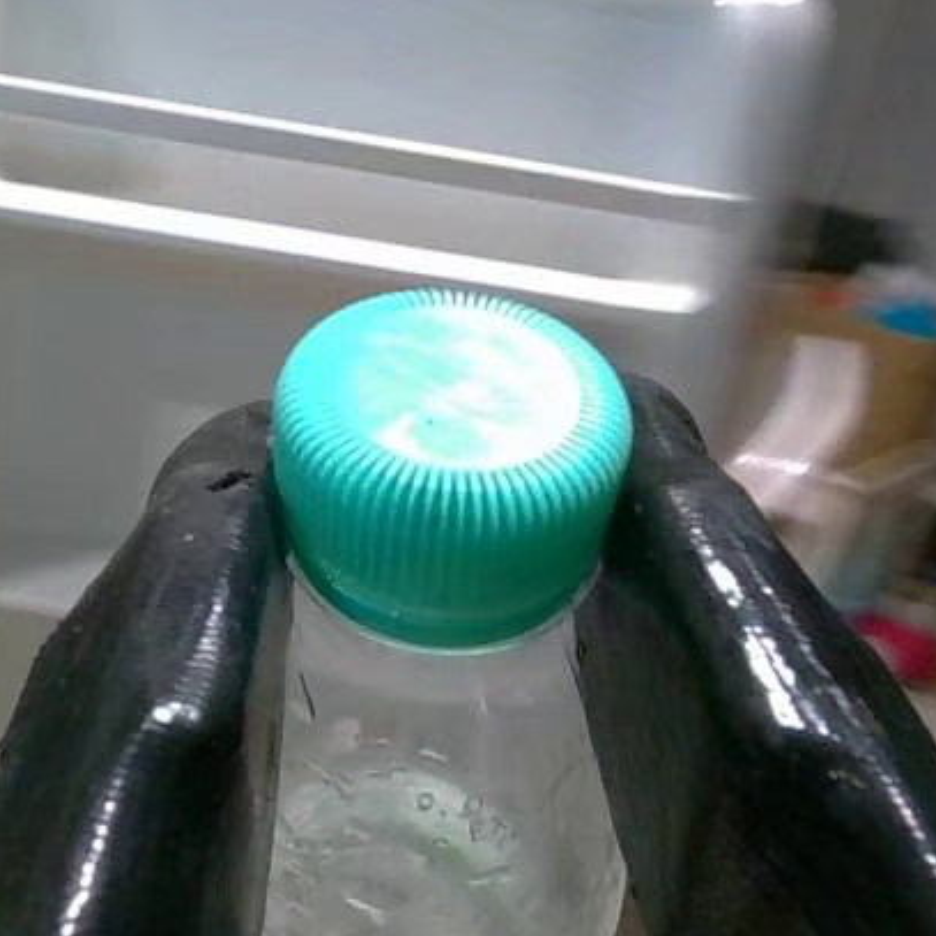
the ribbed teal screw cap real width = 28 mm.
